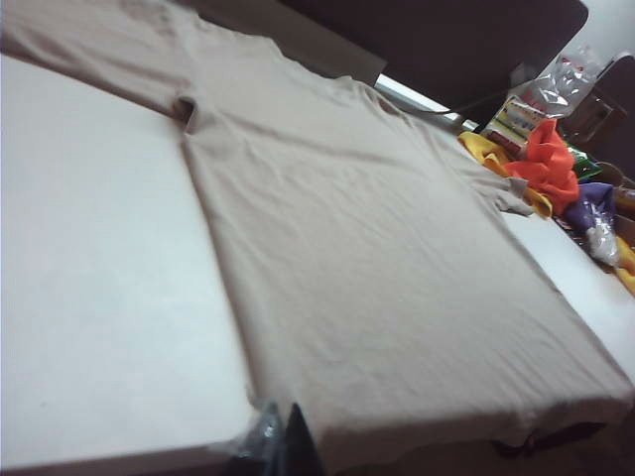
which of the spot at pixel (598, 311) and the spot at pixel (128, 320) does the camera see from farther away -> the spot at pixel (598, 311)
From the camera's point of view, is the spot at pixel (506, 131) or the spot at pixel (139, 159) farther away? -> the spot at pixel (506, 131)
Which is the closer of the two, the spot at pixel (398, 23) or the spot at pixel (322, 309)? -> the spot at pixel (322, 309)
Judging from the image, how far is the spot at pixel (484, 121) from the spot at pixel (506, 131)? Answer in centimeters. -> ~10 centimeters
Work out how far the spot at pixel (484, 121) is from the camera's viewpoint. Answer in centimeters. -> ~106 centimeters
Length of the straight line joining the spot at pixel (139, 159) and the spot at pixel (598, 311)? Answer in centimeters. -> ~65 centimeters
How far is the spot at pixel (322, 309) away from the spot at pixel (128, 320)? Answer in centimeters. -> ~13 centimeters
